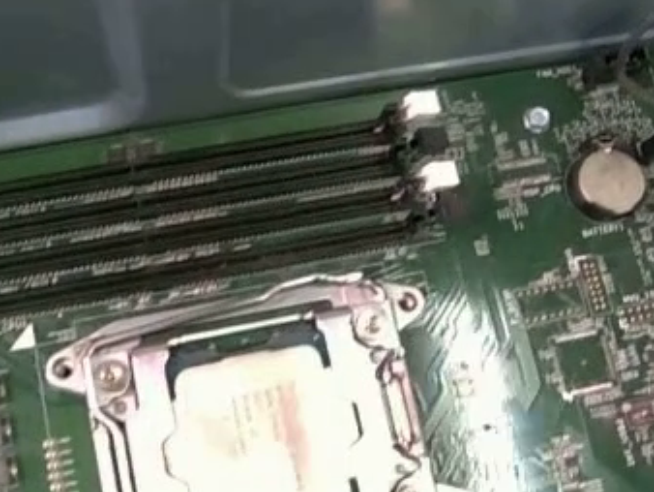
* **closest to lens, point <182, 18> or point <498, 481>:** point <182, 18>
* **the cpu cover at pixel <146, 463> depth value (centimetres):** 19
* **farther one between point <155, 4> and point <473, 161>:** point <473, 161>
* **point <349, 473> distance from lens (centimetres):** 19
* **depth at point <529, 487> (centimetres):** 21
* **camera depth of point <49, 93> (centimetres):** 19
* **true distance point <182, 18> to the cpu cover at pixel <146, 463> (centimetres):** 11
